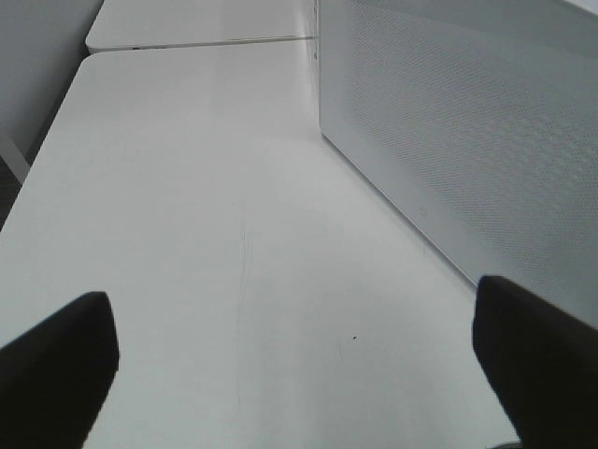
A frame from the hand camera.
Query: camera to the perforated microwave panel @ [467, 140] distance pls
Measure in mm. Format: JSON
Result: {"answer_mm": 340}
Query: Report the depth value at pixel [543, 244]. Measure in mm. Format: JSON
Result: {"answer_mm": 316}
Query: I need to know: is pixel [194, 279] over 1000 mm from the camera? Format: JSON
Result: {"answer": false}
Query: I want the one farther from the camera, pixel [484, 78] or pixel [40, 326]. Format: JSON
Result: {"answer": "pixel [484, 78]"}
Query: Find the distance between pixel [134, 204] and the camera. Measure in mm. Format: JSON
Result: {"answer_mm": 496}
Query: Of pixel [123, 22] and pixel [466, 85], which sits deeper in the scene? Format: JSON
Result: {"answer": "pixel [123, 22]"}
